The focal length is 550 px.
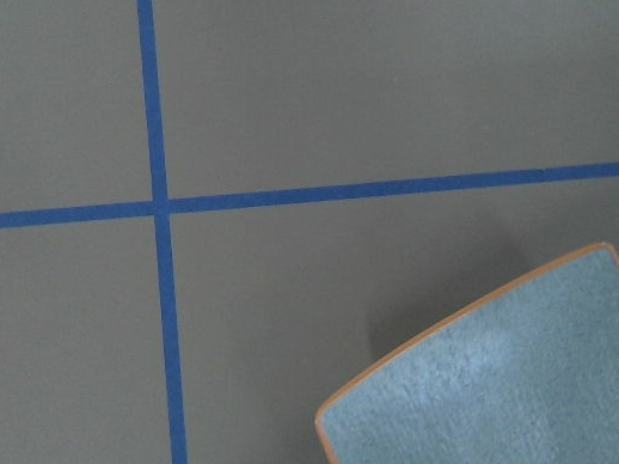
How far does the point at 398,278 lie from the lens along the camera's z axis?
1.256 ft

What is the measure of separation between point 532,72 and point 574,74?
32mm

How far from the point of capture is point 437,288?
38.4 cm

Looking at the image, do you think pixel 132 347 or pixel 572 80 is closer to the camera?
pixel 132 347

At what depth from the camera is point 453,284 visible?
38.5 centimetres

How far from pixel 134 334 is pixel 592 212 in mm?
331

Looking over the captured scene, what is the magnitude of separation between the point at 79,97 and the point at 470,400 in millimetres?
317

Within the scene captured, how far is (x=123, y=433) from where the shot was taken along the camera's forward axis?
364mm

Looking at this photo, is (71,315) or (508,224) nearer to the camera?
(71,315)

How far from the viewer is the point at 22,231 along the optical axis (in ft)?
1.199

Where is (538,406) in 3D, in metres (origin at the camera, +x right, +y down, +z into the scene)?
(0.138, 0.105, 0.330)

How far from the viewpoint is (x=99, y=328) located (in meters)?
0.366

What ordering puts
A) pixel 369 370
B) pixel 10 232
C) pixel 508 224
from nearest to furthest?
pixel 369 370
pixel 10 232
pixel 508 224

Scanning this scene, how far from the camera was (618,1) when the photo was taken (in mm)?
407

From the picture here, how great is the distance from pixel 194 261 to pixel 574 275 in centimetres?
24.0

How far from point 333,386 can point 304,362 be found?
1.03 inches

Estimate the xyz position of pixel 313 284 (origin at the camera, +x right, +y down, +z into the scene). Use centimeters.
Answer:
(0.3, 3.6, 37.8)

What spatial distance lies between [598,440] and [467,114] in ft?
0.745

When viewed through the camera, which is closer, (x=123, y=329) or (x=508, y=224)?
(x=123, y=329)

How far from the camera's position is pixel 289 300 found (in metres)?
0.377

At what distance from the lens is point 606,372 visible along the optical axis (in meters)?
0.329

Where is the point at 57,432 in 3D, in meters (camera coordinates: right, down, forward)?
(-0.163, 0.130, 0.361)

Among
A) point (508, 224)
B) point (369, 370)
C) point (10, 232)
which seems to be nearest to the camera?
point (369, 370)
